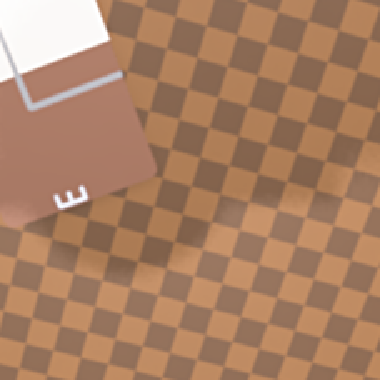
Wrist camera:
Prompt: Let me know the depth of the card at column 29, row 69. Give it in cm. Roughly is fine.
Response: It's about 22 cm away.

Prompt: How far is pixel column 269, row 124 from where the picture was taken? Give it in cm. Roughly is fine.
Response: The camera is 23 cm from pixel column 269, row 124.

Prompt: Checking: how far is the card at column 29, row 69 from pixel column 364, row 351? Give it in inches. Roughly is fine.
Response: About 6 in apart.

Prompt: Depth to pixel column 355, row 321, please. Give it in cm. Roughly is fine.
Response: It's about 24 cm away.

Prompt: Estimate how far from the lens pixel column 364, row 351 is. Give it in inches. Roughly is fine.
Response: Maybe 10 in.

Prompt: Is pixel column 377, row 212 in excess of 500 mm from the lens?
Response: No

